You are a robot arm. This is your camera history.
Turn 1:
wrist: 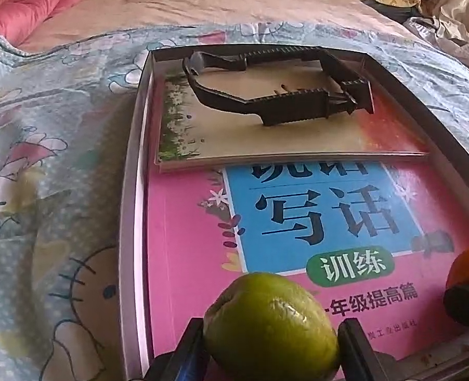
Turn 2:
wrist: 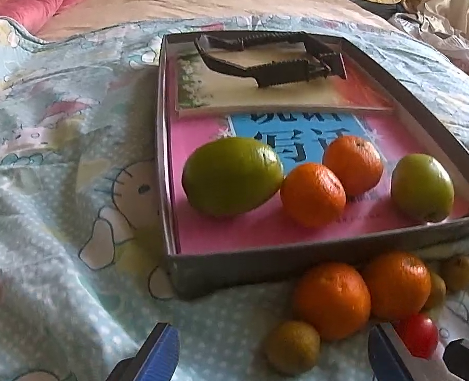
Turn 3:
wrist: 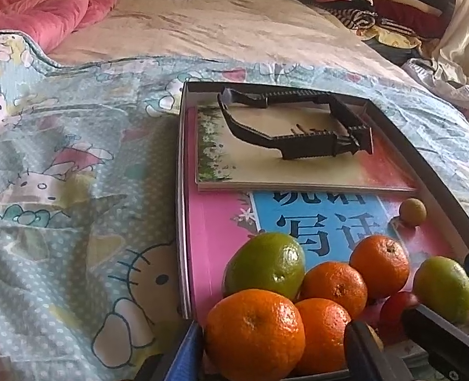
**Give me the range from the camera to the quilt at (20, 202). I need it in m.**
From the lens, the quilt at (20, 202) is about 0.214m away.

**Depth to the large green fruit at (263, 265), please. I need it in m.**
The depth at the large green fruit at (263, 265) is 0.149m.

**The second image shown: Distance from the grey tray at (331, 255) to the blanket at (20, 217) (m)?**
Between the blanket at (20, 217) and the grey tray at (331, 255), the distance is 0.187m.

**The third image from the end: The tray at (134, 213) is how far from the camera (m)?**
The range from the camera to the tray at (134, 213) is 0.159m.

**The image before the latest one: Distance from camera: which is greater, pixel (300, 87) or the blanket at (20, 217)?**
Of pixel (300, 87) and the blanket at (20, 217), the more remote from the camera is pixel (300, 87).

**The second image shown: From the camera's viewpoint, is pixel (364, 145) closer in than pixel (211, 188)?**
no

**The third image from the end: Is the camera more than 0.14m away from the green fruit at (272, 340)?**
no

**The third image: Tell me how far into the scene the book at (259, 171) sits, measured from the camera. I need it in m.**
The estimated depth of the book at (259, 171) from the camera is 0.259m.

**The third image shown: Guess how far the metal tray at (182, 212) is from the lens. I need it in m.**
As far as I can tell, the metal tray at (182, 212) is 0.189m from the camera.

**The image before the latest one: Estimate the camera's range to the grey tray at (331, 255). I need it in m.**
From the lens, the grey tray at (331, 255) is about 0.149m away.

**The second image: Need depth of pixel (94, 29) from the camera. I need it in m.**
The range from the camera to pixel (94, 29) is 0.470m.

